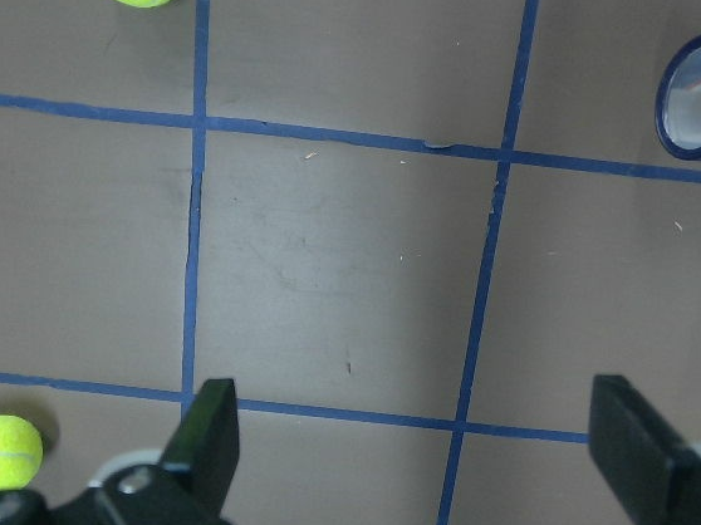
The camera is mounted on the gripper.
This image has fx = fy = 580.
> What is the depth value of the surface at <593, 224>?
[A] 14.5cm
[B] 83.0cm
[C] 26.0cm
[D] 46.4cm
D
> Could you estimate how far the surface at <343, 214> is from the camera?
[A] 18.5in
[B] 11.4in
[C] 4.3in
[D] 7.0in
A
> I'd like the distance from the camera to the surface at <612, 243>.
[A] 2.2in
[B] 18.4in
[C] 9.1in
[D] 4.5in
B
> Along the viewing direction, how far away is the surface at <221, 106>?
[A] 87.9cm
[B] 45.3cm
B
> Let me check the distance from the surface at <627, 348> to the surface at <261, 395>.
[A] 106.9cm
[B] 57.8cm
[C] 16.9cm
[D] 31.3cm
D
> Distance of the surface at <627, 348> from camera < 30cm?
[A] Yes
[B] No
B
